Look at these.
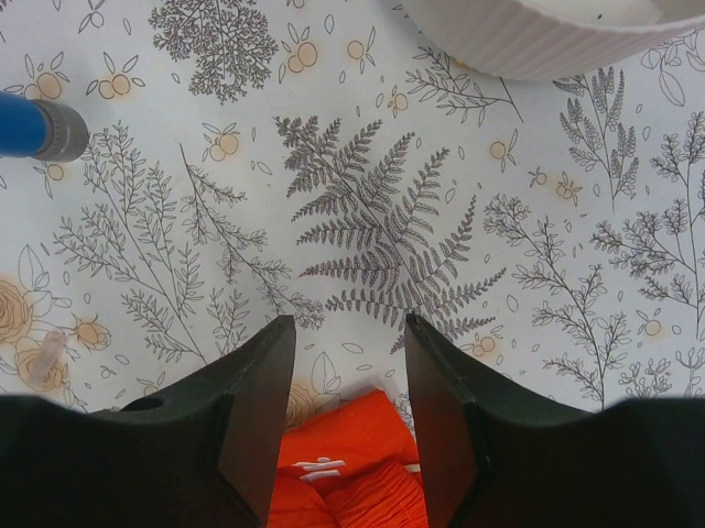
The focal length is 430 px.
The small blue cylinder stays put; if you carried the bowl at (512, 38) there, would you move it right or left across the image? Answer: Left
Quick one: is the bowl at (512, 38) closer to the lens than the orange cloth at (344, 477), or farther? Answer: Closer
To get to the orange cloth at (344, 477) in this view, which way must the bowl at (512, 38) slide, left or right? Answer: Left
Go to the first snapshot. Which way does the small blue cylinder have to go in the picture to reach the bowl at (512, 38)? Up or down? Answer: Up
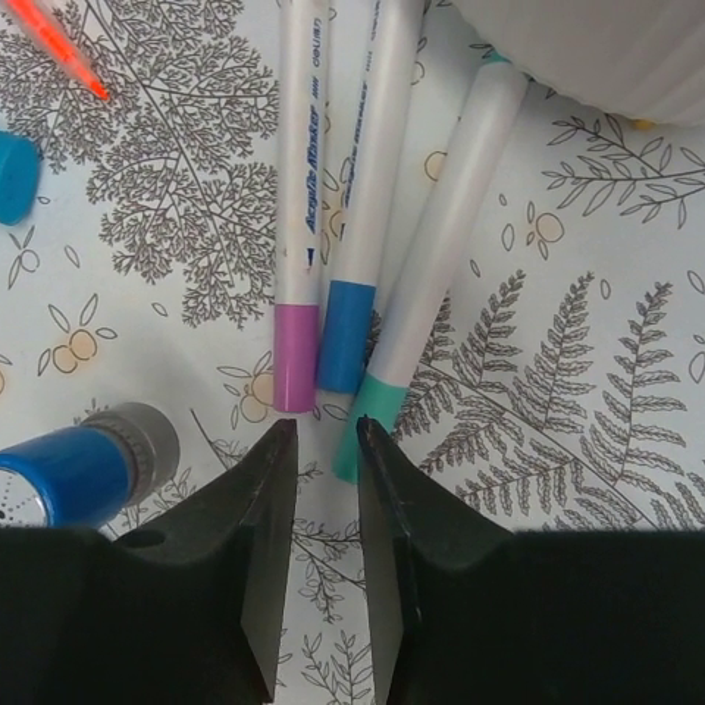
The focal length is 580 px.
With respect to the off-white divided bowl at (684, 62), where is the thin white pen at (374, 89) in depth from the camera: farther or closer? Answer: Farther
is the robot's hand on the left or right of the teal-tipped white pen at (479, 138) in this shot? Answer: Left
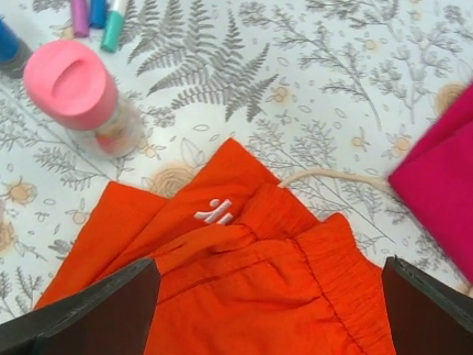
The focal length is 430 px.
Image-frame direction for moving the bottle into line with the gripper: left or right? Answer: Right
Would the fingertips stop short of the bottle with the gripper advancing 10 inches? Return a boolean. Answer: False
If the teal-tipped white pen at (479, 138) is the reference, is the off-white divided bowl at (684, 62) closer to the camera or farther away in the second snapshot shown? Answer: Closer
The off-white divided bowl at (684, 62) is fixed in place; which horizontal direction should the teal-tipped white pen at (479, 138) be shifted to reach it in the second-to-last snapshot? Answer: Right
